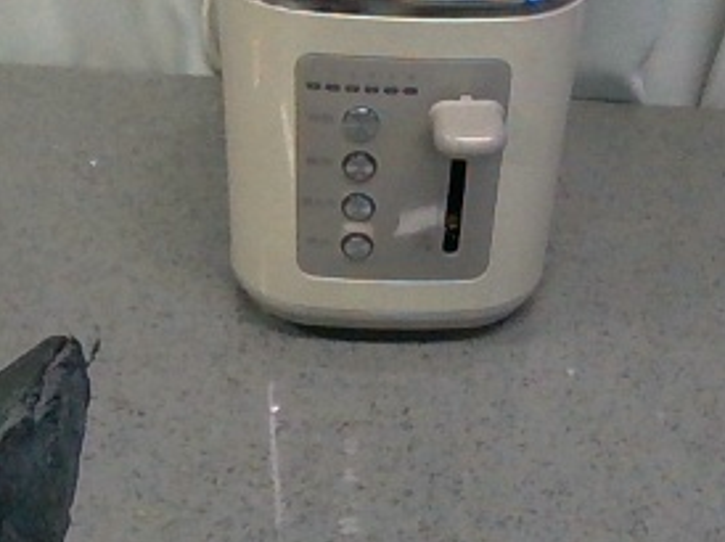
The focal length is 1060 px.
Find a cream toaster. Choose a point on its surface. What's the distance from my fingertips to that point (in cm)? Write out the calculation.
Where the fingertips would meet: at (523, 373), depth ≈ 10.2 cm
Cream toaster: at (340, 27), depth ≈ 40.1 cm
Ahead = object depth - fingertip depth = 40.1 - 10.2 = 29.9 cm
Right of the fingertips ≈ -3.9 cm
Down from the fingertips ≈ -7.7 cm
Straight-line distance = sqrt(ahead^2 + right^2 + down^2) = sqrt(29.9^2 + (-3.9)^2 + (-7.7)^2) = 31.1 cm
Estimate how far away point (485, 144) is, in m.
0.40
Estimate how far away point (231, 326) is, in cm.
50.3
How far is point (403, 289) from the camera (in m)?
0.47
